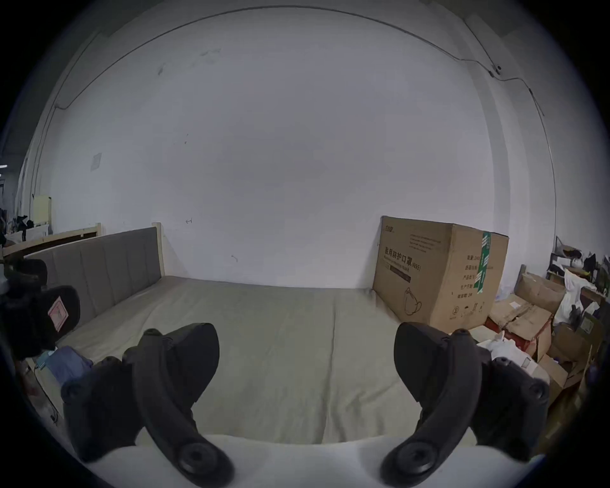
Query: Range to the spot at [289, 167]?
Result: 100.8 centimetres.
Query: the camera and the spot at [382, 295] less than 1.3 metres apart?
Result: Yep.
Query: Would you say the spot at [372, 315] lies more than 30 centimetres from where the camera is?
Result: Yep.
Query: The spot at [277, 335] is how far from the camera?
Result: 63.7 centimetres.
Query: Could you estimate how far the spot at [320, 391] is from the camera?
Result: 39.1 centimetres.
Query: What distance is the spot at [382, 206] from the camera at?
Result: 107.6 centimetres.
